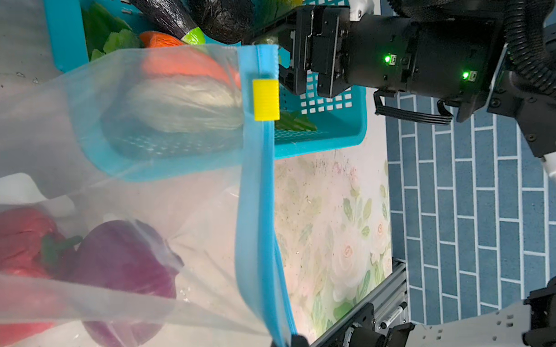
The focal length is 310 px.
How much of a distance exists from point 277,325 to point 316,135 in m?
0.291

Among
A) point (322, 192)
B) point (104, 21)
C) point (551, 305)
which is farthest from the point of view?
point (322, 192)

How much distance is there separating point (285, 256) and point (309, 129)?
0.181 metres

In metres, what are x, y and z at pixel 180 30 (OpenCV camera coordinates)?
(-0.087, -0.118, 0.274)

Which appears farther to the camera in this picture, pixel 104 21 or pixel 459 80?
pixel 104 21

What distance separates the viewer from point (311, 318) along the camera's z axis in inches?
19.78

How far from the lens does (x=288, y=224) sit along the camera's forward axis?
18.18 inches

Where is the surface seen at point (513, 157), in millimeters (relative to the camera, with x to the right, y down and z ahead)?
(500, -31, 630)

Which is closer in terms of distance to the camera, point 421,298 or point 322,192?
point 322,192

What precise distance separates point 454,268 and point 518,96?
668mm

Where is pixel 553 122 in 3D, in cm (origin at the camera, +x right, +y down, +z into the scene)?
(17.6, -3.0, 18.9)

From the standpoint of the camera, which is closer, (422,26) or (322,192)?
(422,26)

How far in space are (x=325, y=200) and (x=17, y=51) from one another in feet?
1.424

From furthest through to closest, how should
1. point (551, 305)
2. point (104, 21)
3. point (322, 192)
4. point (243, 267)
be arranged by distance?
point (322, 192)
point (551, 305)
point (104, 21)
point (243, 267)

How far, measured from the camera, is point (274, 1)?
0.357 metres

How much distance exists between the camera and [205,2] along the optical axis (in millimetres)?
301

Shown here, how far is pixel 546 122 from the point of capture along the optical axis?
190 mm

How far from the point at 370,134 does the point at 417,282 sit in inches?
15.96

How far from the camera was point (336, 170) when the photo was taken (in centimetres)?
56.6

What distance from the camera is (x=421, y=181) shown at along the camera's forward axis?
764mm

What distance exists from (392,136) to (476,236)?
0.297 metres

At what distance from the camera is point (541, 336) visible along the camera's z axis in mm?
297

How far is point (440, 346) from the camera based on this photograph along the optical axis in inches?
15.88
